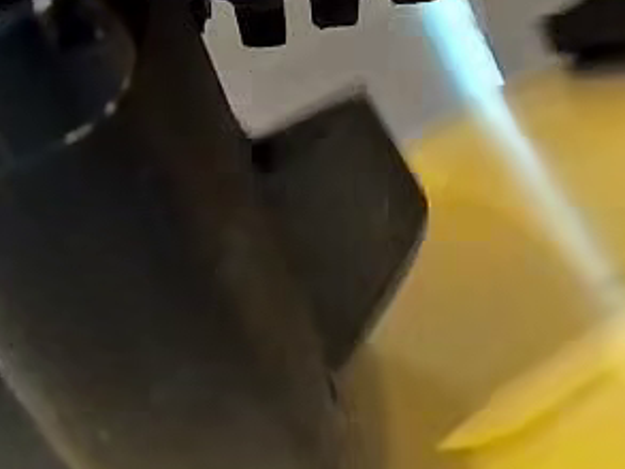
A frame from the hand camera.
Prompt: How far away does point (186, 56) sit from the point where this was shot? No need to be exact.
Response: 0.06 meters

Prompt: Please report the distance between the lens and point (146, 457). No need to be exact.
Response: 0.07 meters

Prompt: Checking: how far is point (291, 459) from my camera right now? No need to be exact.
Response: 0.08 meters

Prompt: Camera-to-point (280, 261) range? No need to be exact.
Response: 0.08 meters

